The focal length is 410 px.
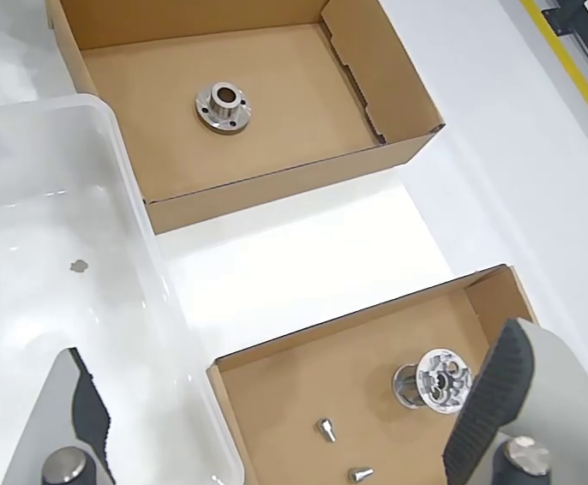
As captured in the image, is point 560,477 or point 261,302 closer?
point 560,477

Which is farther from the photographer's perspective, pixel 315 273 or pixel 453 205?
pixel 453 205

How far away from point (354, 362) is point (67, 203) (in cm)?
29.6

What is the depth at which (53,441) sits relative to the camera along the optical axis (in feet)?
0.266

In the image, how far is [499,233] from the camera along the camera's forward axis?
1.350 m

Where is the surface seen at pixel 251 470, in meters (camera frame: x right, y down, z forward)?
(-0.032, 0.162, 0.271)

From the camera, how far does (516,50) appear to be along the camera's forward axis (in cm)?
170.3

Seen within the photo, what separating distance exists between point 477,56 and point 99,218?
165.2 cm

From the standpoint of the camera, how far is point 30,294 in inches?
12.92

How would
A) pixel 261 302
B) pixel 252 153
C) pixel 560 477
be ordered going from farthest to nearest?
pixel 252 153
pixel 261 302
pixel 560 477

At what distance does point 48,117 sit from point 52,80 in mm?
132

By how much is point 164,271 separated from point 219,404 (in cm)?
10.0

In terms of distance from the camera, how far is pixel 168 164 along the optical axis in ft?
1.343

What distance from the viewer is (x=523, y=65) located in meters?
1.686

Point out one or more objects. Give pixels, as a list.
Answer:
- clear plastic bin (137, 199)

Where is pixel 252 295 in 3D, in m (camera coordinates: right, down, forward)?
(-0.043, 0.053, 0.387)

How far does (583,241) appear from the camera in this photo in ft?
4.812

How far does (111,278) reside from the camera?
1.154 feet
